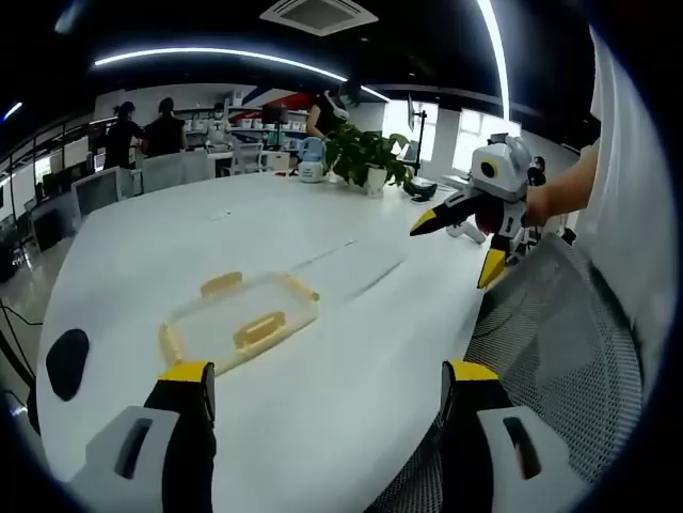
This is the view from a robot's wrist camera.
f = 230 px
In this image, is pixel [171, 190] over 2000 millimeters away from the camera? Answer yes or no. No
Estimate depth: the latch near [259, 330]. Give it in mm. 204 millimeters
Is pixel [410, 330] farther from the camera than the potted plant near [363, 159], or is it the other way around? The potted plant near [363, 159]
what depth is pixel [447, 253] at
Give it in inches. 19.1 inches
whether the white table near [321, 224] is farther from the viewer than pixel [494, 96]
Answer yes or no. No
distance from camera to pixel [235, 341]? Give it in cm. 19.0 centimeters
